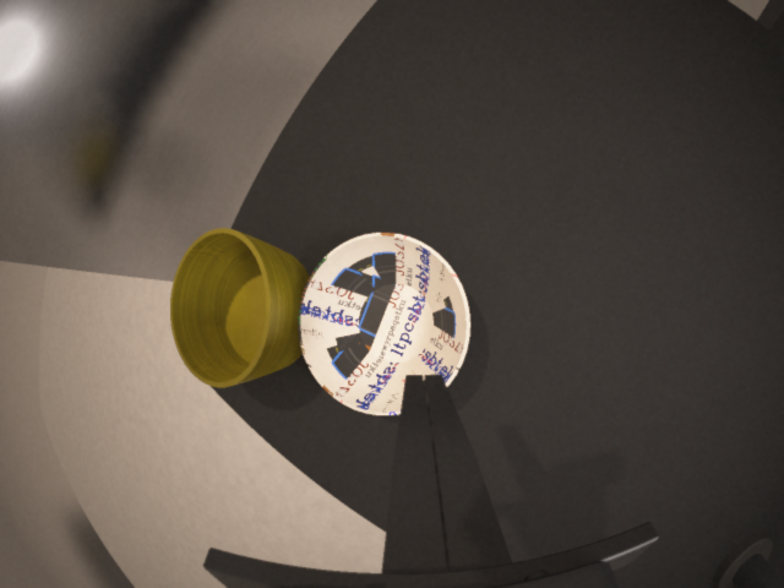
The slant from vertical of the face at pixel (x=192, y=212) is 0 deg.
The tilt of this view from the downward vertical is 19 deg.
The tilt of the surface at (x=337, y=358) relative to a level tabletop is 54 deg.
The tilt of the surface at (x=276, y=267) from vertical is 3 deg.
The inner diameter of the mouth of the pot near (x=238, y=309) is 134 millimeters.
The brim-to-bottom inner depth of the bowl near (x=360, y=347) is 46 millimeters.
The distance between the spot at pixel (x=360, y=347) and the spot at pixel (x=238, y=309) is 156 millimeters.
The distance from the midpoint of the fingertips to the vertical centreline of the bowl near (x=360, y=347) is 62 millimeters.
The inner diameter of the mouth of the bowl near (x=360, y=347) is 133 millimeters.
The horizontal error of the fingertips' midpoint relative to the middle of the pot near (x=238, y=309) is 208 millimeters.
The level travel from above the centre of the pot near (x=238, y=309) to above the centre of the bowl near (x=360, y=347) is 147 millimeters.
